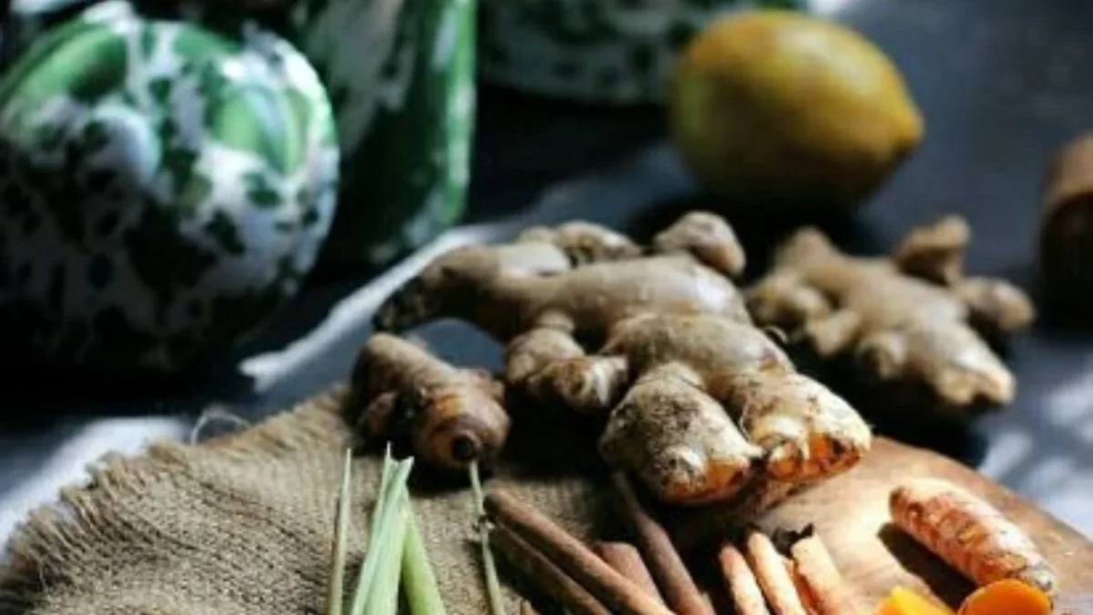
need distance the turmeric root at <644, 353> to the yellow lemon at <789, 110>
Answer:
18.4 centimetres
Compare the turmeric root at <644, 353> with the yellow lemon at <789, 110>: which one is closer to the camera?
Answer:
The turmeric root
Could you tell me whether the sliced turmeric piece at <969, 533> would fit into a gap 3.5 centimetres wide? Yes or no?
Answer:
Yes
will need to grip the yellow lemon at <789, 110>, how wide is it
Answer:
6.1 centimetres
For the turmeric root at <644, 353>, is its width over 10 centimetres? Yes or no?
Answer:
No
Where along the depth axis is the sliced turmeric piece at <969, 533>, counting from the camera?
Answer:
78.0 centimetres
